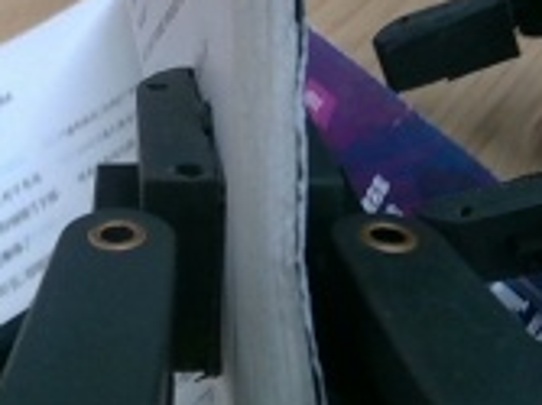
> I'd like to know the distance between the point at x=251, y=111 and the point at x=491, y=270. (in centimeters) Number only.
10.7
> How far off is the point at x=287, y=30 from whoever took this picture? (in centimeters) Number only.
7.6
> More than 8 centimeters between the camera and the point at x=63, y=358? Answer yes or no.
No
